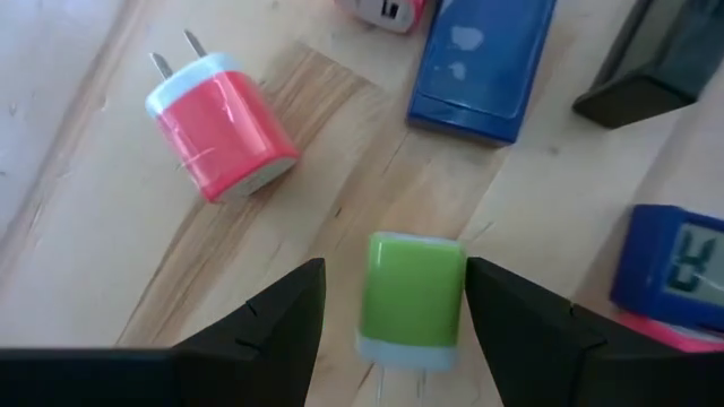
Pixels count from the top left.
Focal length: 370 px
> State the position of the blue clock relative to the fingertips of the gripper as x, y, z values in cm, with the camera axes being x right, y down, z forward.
(8.3, -0.2, -0.1)
